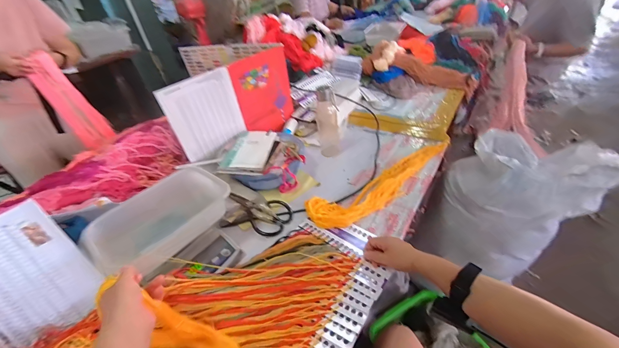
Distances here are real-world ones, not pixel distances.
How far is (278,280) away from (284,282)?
0.016 meters

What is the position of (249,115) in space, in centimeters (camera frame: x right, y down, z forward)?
(-20.8, -20.4, 93.1)

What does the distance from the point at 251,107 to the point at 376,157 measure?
0.453 meters

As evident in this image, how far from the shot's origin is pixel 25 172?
45.48 inches

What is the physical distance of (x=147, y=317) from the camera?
365mm

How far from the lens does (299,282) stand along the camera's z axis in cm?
55.4

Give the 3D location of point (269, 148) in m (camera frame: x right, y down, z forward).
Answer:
(-0.122, -0.076, 0.813)

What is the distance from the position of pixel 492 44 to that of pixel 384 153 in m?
1.043

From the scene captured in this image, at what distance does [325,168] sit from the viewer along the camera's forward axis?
89.1 centimetres

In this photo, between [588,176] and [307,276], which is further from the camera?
[588,176]

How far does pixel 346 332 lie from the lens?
486 mm

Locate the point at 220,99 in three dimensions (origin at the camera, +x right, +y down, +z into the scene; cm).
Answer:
(-27.4, -23.1, 83.1)

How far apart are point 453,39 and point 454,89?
1.011ft

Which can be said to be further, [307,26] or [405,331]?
[307,26]

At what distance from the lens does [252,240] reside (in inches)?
27.23

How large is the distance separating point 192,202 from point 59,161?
36.74 inches

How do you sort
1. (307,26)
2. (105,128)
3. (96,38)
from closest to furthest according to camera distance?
1. (105,128)
2. (307,26)
3. (96,38)

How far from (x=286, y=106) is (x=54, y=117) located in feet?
3.086

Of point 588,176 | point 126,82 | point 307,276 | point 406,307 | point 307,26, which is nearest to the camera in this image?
point 307,276

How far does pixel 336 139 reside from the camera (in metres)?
0.892

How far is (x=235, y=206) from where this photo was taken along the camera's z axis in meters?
0.738

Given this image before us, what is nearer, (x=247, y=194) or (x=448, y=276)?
(x=448, y=276)

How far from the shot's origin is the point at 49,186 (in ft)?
2.696
